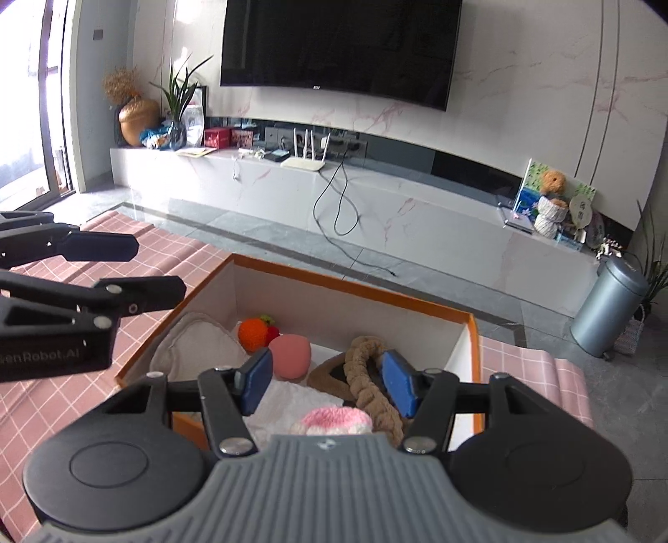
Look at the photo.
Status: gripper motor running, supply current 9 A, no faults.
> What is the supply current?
9 A
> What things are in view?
A box of soft items, a checked pink cloth, a wall-mounted TV, a router, plants, a teddy bear and a grey bin are in view, along with black gripper parts.
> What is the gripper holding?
The gripper isn't holding anything; its jaws are open.
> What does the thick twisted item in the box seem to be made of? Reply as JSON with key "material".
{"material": "rope"}
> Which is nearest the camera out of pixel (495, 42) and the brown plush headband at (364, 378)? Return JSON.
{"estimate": "brown plush headband at (364, 378)"}
